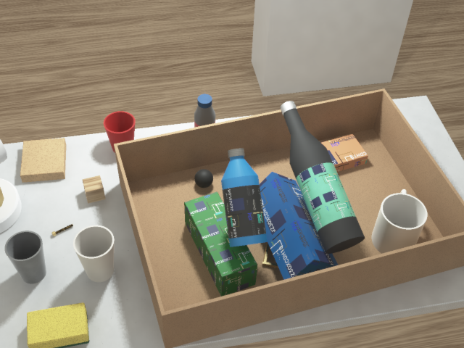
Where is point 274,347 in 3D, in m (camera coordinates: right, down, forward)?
(0.140, 0.572, 2.147)

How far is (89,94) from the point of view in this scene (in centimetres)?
293.2

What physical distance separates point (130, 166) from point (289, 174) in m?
0.341

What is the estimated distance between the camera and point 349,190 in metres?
1.391

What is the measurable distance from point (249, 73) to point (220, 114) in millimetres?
312

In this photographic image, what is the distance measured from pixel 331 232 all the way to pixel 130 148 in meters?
0.442

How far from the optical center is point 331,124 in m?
1.458

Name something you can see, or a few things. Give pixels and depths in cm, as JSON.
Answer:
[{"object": "box", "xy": [43, 160], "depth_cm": 139.5}, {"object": "cup", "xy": [95, 246], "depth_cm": 123.0}]

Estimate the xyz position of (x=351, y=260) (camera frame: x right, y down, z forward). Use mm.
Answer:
(234, 169, 1273)

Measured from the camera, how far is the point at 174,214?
1.336 metres

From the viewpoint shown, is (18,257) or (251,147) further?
(251,147)

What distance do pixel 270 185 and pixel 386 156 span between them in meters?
0.332

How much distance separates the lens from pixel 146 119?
2.835m

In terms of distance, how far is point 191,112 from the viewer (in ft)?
9.434

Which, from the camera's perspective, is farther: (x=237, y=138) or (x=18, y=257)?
(x=237, y=138)

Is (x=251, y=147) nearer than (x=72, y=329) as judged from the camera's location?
No

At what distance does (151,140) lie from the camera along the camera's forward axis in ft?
4.323

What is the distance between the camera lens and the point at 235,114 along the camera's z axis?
2871mm
